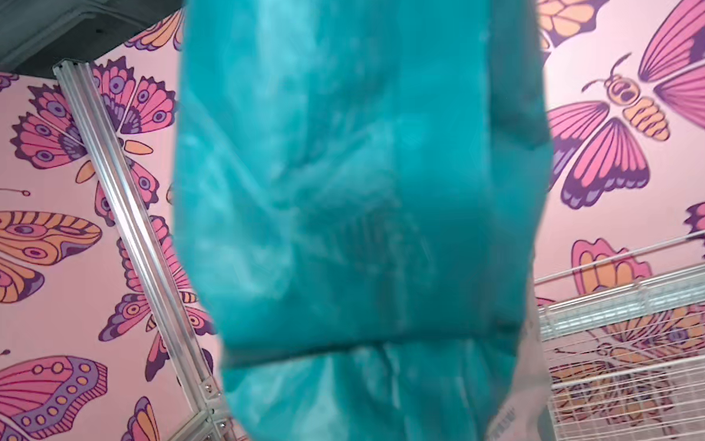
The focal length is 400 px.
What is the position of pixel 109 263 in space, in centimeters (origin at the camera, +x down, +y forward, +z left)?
(6.2, 63.2, 36.3)

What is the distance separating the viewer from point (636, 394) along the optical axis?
457 millimetres

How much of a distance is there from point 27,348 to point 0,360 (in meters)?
0.028

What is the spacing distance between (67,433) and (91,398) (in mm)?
45

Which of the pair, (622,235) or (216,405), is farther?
(216,405)

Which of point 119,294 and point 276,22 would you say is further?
point 119,294

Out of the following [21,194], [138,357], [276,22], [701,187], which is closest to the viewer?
[276,22]

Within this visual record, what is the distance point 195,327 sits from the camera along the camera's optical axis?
2.232 ft

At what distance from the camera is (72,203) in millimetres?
613

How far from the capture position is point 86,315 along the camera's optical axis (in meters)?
0.580

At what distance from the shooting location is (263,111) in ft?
0.165

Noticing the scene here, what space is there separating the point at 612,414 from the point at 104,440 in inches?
26.01

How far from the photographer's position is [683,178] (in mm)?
416

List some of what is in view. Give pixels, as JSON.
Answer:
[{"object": "bag", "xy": [356, 193]}]

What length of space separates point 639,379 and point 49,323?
745mm

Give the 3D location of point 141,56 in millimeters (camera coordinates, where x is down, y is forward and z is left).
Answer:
(-233, 643, 318)

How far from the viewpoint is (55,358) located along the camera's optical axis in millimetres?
530

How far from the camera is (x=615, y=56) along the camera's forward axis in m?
0.428
